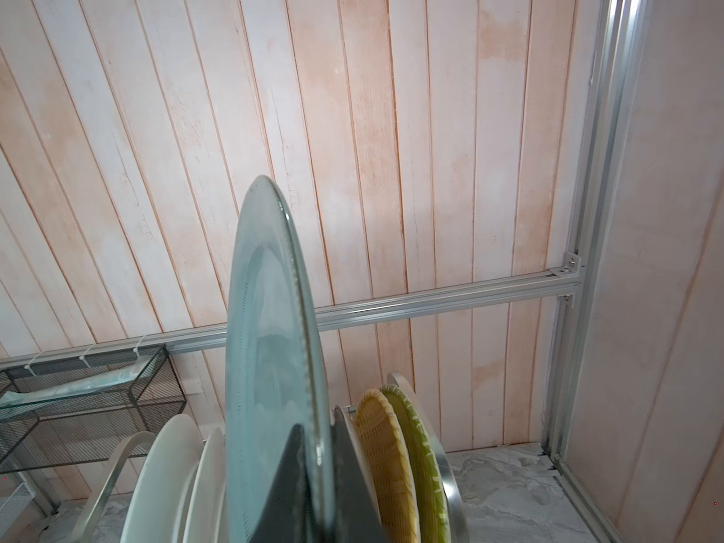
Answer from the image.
Q: Does the camera see the surface at (679, 463) from a shorter distance than the surface at (89, 479)? True or false?
A: true
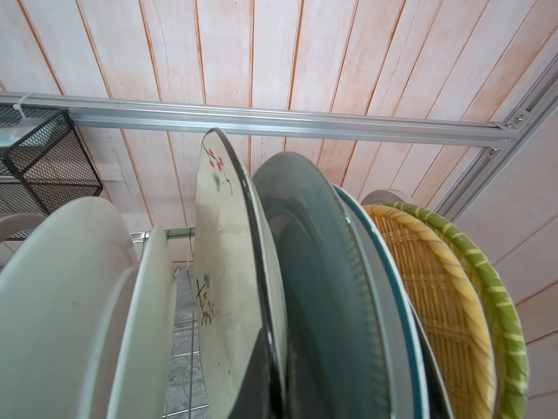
Q: Does the camera see the surface at (299, 384) from a shorter distance than the surface at (65, 61)? True or false?
A: true
